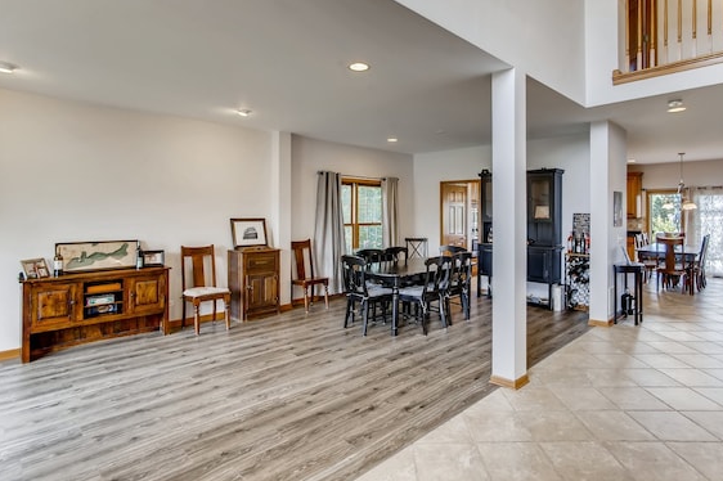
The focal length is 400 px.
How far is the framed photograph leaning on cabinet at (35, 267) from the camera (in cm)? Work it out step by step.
Endpoints: (21, 269), (49, 269)
Physical size ≈ 27.3 cm
Apparent size = 49 − 21 = 28 px
Distance = focal length × physical size / apparent size = 400 × 27.3 / 28 = 390.0 cm
